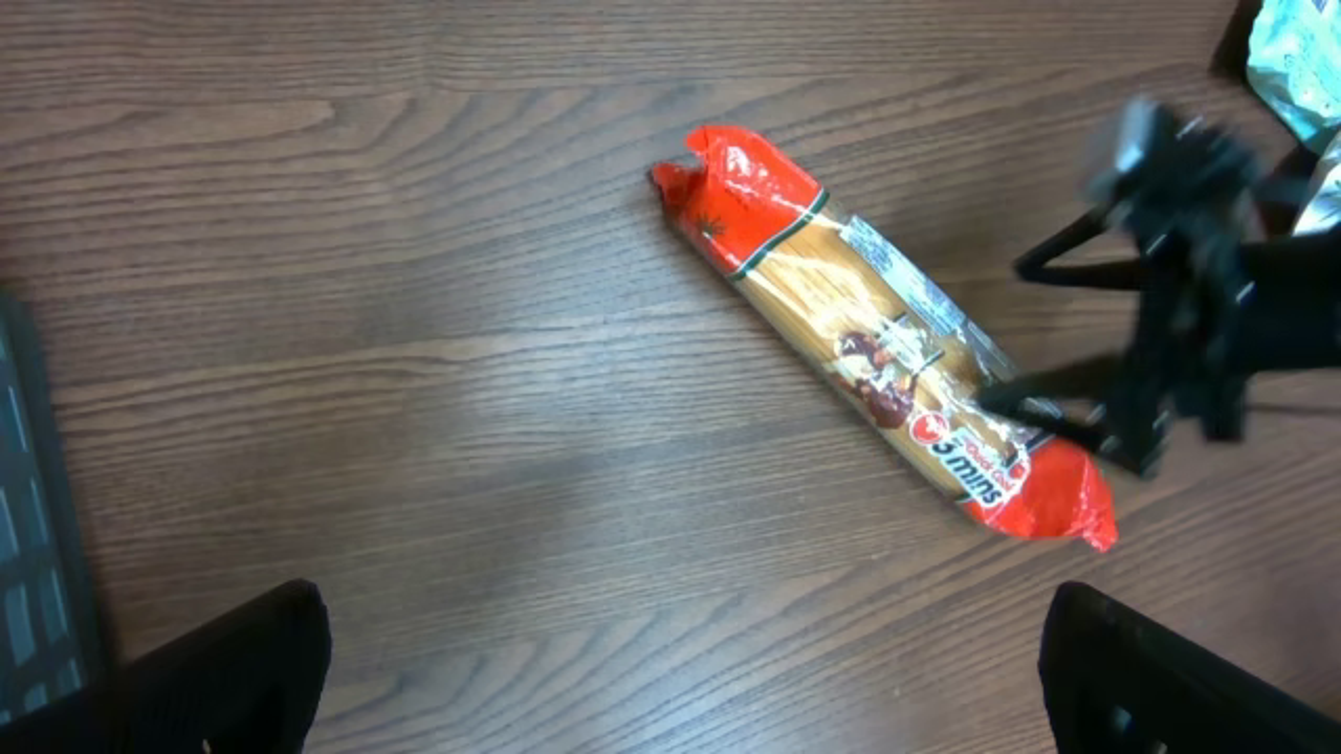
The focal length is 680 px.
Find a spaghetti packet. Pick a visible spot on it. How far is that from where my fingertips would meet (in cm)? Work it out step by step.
Where the fingertips would meet: pixel (666, 619), depth ≈ 9.5 cm
Spaghetti packet: pixel (826, 279), depth ≈ 34.8 cm
Forward = object depth - fingertip depth = 34.8 - 9.5 = 25.3 cm
Right of the fingertips ≈ 7.9 cm
Down from the fingertips ≈ -8.5 cm
Total distance = √(forward² + right² + down²) = √(25.3² + 7.9² + (-8.5)²) = 27.8 cm
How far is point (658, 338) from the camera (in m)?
0.370
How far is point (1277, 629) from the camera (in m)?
0.479
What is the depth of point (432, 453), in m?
0.342
